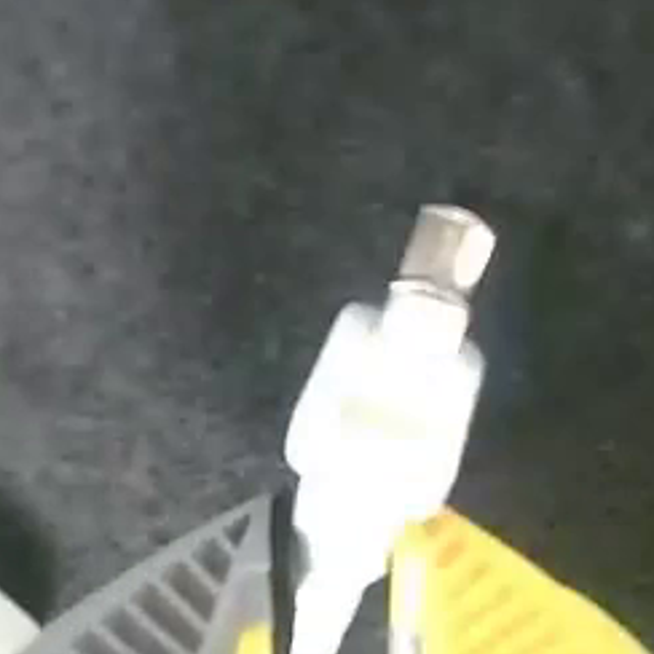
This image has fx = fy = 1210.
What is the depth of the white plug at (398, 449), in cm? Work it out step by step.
True size: about 1.6 cm
Edges: (292, 414), (457, 469)
Size in pixels = sqrt((457 - 292)^2 + (469 - 414)^2) = 174 px
Depth = focal length * true size / size in pixels = 1210 * 1.6 / 174 = 11.1 cm
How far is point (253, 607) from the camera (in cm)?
11.1
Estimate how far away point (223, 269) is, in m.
0.11
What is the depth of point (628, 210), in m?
0.11
